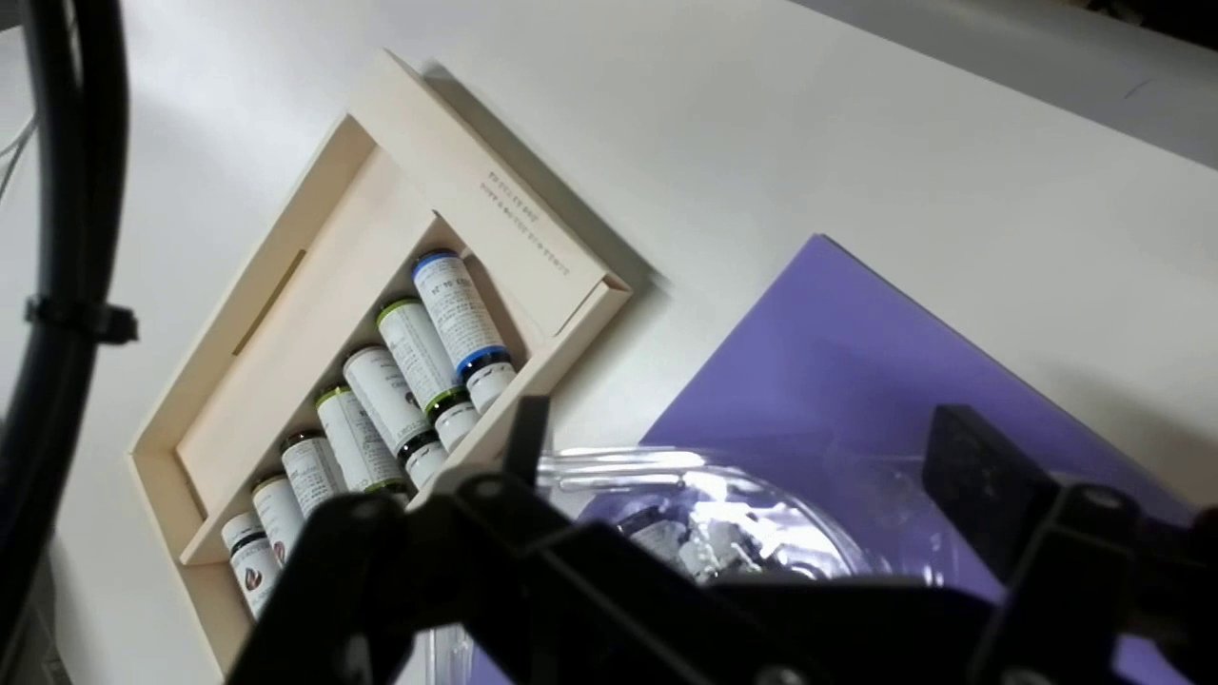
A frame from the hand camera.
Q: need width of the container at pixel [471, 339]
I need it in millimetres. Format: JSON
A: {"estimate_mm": 23}
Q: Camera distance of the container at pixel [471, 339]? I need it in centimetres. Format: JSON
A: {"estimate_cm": 29.8}
